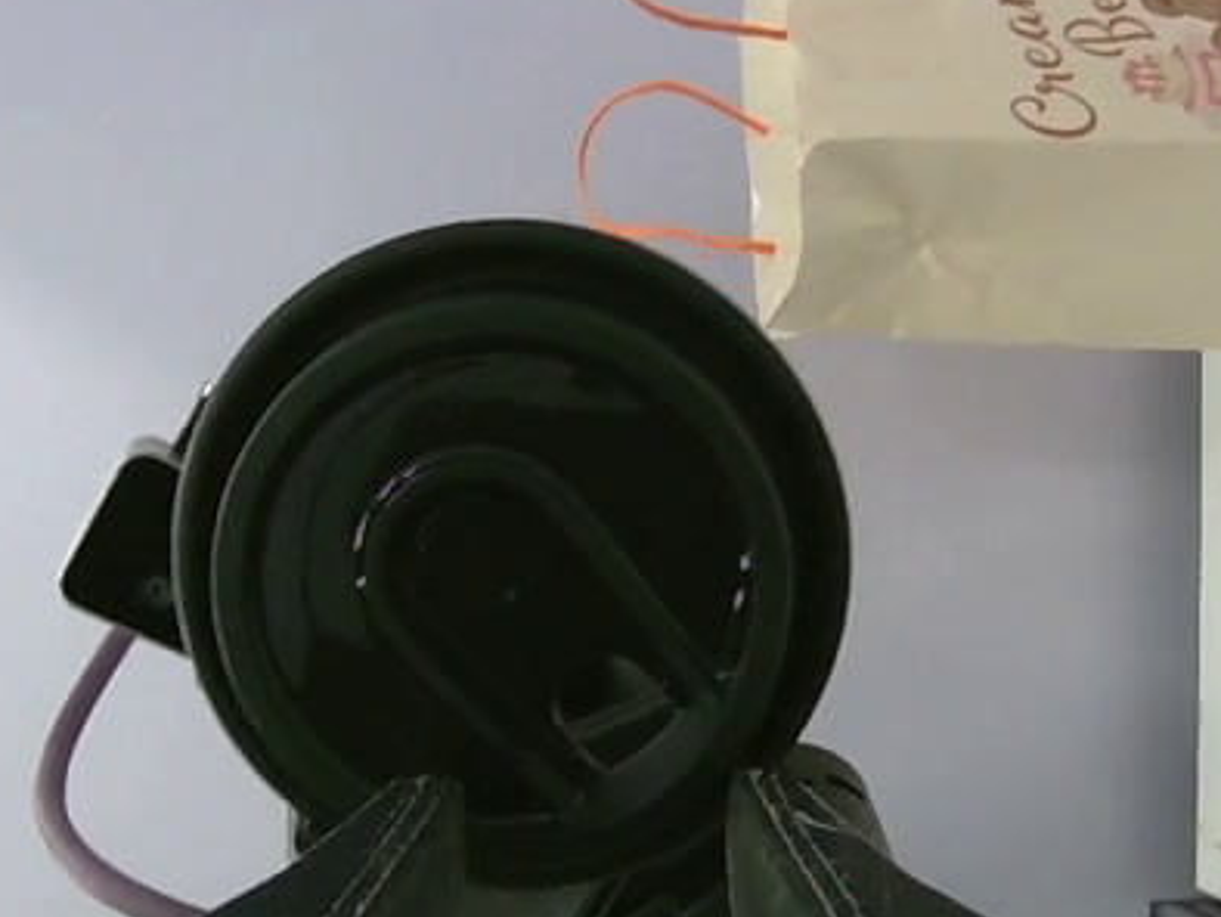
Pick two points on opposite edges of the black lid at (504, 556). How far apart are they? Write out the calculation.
True span ≈ 8.3 cm
Edges: (264, 775), (757, 327)
Span in the image = √((757 − 264)² + (775 − 327)²) = 666 px
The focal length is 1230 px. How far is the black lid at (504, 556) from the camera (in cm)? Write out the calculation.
Distance from the camera = focal length × true span / span in the image = 1230 × 8.3 / 666 = 15.3 cm
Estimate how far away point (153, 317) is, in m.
0.689
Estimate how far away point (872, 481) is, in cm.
68.7
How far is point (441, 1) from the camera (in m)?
0.689
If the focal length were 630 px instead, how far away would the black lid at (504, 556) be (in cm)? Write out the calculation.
Distance from the camera = focal length × true span / span in the image = 630 × 8.3 / 666 = 7.9 cm
